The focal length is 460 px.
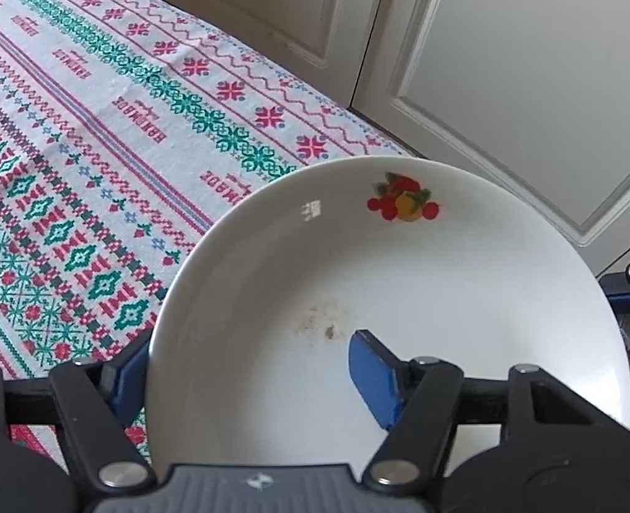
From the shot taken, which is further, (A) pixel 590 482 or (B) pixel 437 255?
(B) pixel 437 255

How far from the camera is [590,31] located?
0.483 meters

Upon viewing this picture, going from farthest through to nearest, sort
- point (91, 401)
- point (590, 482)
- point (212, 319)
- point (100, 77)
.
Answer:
point (100, 77), point (212, 319), point (91, 401), point (590, 482)

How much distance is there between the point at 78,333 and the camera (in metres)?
0.161

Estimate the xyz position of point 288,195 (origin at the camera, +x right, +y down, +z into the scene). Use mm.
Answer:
(-9, -21, 162)

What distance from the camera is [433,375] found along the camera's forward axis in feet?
0.335

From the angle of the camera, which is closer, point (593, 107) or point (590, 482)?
point (590, 482)

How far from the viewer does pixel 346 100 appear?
2.837 ft

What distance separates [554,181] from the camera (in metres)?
0.694

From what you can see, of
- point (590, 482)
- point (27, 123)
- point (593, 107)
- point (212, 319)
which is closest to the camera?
point (590, 482)

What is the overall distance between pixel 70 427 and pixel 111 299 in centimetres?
10.9

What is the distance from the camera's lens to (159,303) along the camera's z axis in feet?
0.567

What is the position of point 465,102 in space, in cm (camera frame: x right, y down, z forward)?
(25.4, -24.9, 70.5)

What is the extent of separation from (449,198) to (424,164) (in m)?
0.017

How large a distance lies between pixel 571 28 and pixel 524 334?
0.536 m

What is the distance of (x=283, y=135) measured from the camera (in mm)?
223

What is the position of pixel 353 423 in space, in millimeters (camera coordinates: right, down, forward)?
(14, 56, 149)

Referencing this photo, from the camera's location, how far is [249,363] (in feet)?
0.492

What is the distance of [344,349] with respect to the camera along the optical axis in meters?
0.162

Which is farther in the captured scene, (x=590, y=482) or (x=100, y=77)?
(x=100, y=77)

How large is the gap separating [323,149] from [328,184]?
0.194 ft

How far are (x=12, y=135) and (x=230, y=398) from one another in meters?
0.180
